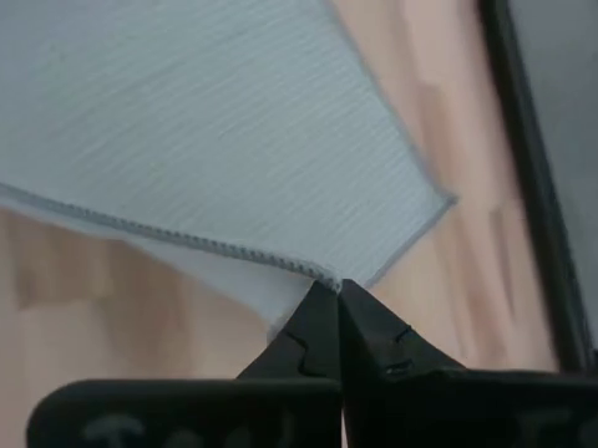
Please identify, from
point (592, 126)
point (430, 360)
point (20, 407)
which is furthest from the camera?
point (592, 126)

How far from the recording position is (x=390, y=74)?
0.33 meters

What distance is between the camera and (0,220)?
8.03 inches

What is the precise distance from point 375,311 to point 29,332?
199 mm

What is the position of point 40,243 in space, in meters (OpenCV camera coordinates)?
(-0.138, 0.010, 0.210)

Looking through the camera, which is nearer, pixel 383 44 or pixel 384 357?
pixel 384 357

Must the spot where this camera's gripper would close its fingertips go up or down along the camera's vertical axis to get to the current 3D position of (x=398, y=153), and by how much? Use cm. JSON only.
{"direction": "up", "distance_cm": 7.4}

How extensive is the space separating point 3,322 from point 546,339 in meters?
0.41

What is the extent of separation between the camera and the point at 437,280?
12.75 inches

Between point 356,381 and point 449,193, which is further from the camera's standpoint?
point 449,193

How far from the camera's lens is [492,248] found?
35.5 cm

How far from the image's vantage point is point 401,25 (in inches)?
13.65

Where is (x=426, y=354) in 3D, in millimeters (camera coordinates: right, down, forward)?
(21, 21, 66)

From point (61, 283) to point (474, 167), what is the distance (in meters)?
0.33

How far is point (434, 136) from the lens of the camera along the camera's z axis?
34.4 centimetres

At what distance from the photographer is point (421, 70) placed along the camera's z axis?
0.35 meters

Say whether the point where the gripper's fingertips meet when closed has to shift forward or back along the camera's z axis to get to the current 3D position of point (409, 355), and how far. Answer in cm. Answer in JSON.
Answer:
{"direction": "back", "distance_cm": 4.4}

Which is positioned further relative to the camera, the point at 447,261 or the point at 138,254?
the point at 447,261

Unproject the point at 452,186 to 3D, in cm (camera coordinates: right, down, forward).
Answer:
(13.0, -3.2, 34.5)

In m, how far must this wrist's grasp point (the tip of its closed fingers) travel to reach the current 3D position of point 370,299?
0.02

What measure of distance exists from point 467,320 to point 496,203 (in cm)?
11.0

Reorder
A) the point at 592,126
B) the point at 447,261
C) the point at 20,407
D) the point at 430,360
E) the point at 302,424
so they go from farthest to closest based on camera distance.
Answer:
the point at 592,126 > the point at 447,261 > the point at 20,407 > the point at 430,360 > the point at 302,424

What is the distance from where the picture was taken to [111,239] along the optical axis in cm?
22.5

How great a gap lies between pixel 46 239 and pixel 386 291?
223 mm

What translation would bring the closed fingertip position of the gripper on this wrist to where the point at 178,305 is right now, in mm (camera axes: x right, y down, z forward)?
(-79, 29, 127)

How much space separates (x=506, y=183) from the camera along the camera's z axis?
0.38m

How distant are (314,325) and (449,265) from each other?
281 mm
